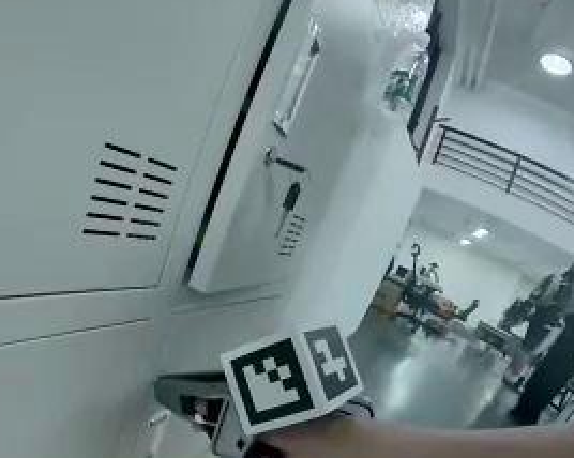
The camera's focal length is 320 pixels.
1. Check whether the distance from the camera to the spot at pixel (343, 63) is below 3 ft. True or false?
True.
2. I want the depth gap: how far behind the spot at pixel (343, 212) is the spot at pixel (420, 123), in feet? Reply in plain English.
Looks like 15.0 ft.
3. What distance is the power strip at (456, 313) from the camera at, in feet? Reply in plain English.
I can't find the power strip in this picture.
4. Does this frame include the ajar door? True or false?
True.
